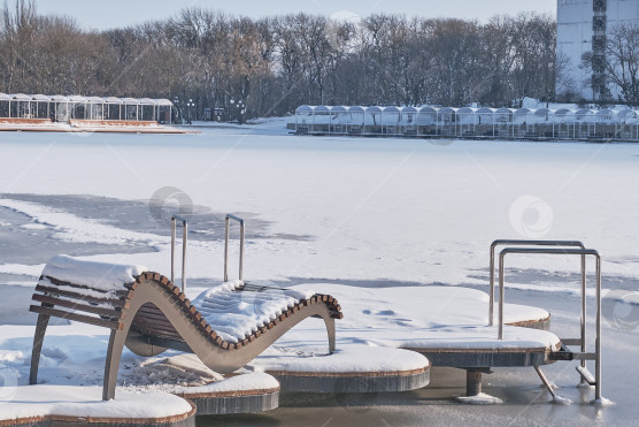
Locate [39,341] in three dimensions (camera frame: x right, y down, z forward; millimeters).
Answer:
(-1711, 780, 6852)

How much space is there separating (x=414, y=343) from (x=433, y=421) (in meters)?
0.95

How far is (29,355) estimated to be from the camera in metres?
7.77

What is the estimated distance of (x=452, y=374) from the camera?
8577 millimetres

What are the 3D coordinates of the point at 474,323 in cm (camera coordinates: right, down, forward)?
(122, 87, 884)

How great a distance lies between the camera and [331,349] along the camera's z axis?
7.76 meters

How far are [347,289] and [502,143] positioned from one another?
5689 centimetres

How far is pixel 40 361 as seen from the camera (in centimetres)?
759

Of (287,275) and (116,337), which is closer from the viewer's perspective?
(116,337)

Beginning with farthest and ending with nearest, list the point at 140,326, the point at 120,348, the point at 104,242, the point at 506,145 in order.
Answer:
the point at 506,145 → the point at 104,242 → the point at 140,326 → the point at 120,348

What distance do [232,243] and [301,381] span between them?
841 cm

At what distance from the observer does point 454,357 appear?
775cm

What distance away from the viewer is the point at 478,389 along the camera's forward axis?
7.82 meters

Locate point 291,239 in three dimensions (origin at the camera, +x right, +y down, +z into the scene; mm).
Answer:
(-407, 382, 16188)

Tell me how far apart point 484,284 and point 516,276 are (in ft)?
3.17

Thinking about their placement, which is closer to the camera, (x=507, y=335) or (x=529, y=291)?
(x=507, y=335)

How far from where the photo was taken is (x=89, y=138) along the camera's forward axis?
6543 centimetres

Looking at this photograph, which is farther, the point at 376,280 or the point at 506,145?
the point at 506,145

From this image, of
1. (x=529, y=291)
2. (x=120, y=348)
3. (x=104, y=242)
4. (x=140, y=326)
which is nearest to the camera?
(x=120, y=348)

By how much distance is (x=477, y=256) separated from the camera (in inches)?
583

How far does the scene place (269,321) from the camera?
7.40m

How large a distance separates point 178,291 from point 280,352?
1367 mm

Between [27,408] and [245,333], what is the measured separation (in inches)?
67.8
